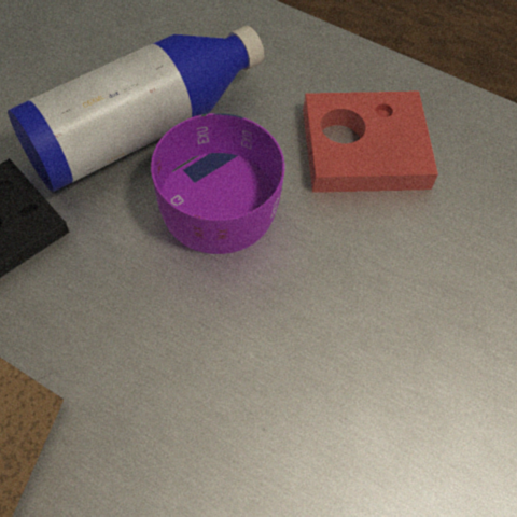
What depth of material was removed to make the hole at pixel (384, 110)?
0.7 centimeters
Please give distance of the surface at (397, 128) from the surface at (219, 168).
13.4 centimeters
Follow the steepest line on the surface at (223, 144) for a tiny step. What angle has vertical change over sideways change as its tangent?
85 degrees
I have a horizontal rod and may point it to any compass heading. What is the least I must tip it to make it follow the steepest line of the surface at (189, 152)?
84 degrees
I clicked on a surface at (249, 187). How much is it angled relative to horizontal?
0 degrees
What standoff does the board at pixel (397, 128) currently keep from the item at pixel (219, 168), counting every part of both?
2.6 centimeters
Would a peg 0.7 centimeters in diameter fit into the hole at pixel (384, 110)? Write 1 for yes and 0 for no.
1
